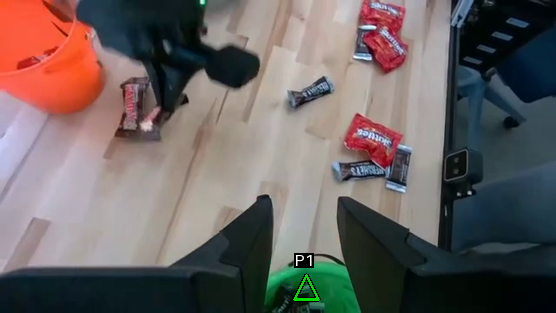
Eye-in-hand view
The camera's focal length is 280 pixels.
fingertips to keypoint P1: 26 cm
